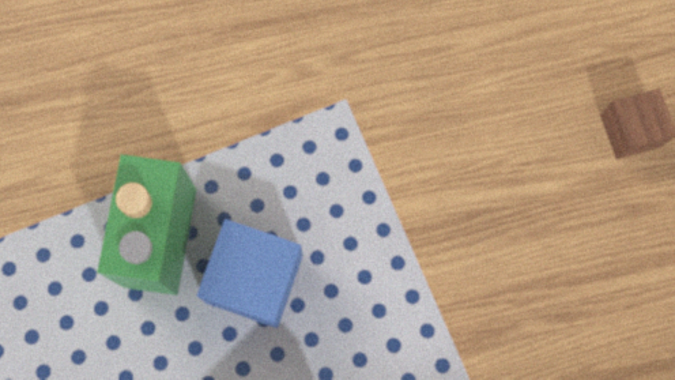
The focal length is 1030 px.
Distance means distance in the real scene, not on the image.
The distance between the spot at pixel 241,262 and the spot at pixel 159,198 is 6cm.
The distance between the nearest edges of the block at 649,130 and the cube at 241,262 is 20cm.
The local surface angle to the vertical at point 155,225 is 90°.
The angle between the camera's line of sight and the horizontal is 78°.
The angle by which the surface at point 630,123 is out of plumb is 89°.
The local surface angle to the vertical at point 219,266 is 90°.
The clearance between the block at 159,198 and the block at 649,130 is 25cm.
